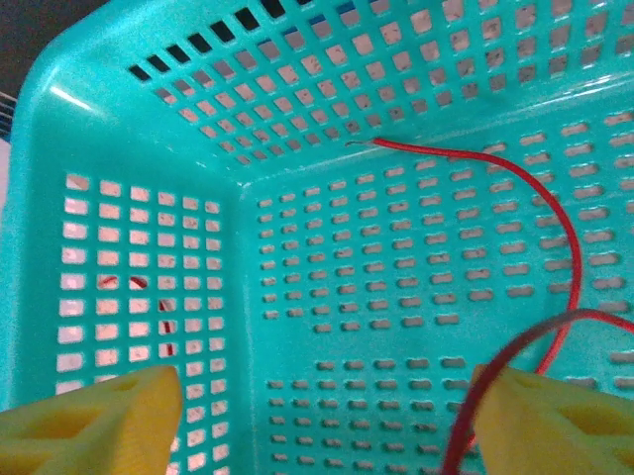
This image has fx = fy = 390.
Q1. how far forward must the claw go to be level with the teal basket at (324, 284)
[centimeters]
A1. about 9.9 centimeters

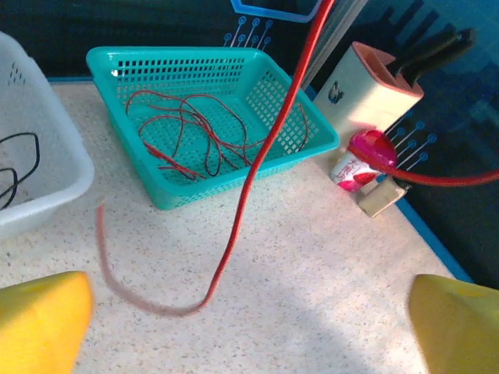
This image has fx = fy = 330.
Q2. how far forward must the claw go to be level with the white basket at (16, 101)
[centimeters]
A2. about 32.0 centimeters

